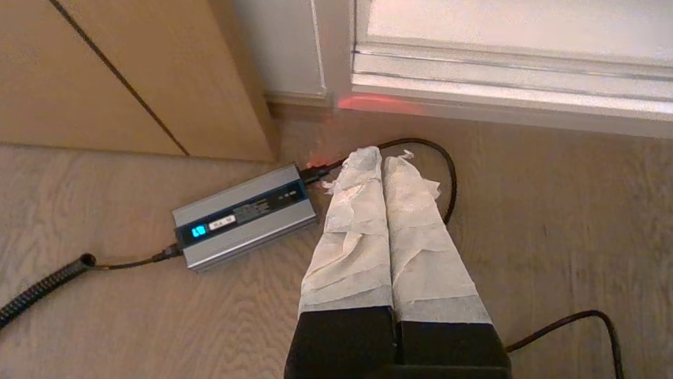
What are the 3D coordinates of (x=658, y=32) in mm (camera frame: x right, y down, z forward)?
(583, -285, 769)

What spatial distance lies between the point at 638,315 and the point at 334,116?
0.612m

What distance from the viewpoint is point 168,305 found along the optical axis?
0.714 meters

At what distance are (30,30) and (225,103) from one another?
22.8cm

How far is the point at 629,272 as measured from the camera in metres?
0.709

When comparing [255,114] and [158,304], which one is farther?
[158,304]

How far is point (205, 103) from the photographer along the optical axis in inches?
23.21

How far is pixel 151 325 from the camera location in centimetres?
70.5

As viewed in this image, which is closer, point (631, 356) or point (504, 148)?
point (631, 356)

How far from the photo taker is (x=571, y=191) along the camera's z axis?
76.0 cm

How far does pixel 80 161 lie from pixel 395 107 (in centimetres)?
60.1

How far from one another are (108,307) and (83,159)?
0.938ft

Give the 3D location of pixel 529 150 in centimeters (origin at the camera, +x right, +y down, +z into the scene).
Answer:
(35.5, -7.2, 78.8)

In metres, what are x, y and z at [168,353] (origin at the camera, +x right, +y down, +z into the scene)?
(-0.270, 0.263, 0.690)

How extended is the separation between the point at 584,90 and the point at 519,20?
0.571 feet

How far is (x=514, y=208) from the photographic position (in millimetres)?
752

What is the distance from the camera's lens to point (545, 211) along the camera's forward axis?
749 millimetres

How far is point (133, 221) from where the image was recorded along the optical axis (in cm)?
76.4

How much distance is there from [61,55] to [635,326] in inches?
35.63

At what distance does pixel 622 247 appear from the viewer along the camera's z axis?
0.724 meters
